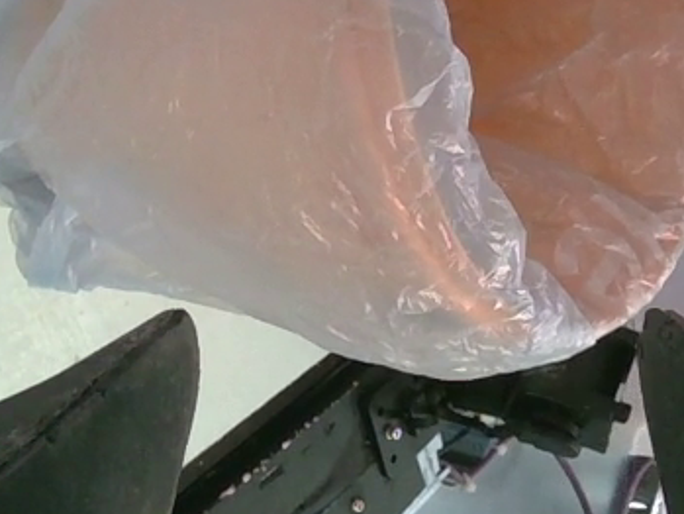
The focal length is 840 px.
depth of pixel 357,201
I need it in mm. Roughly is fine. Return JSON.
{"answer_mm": 203}
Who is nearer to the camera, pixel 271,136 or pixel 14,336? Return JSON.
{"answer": "pixel 271,136"}
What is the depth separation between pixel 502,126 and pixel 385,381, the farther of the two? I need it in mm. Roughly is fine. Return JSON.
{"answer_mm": 219}
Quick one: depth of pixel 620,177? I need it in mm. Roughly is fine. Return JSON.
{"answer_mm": 332}
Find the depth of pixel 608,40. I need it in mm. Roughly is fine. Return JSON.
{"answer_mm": 343}
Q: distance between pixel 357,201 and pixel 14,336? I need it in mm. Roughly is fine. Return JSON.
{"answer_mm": 248}
